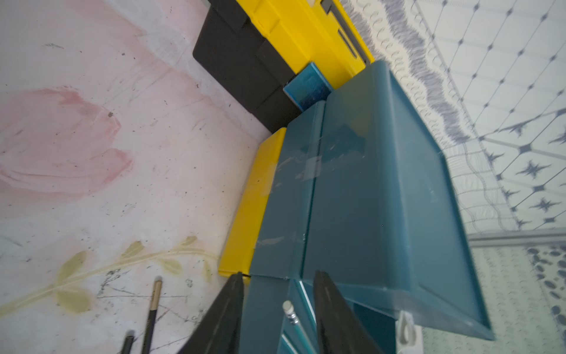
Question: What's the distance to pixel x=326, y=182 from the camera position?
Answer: 7.1 inches

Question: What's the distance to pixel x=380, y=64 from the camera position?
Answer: 7.9 inches

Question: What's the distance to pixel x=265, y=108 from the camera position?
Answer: 13.9 inches

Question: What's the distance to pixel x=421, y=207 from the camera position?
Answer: 6.3 inches

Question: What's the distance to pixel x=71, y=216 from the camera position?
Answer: 7.5 inches

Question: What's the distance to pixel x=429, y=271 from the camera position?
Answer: 5.2 inches

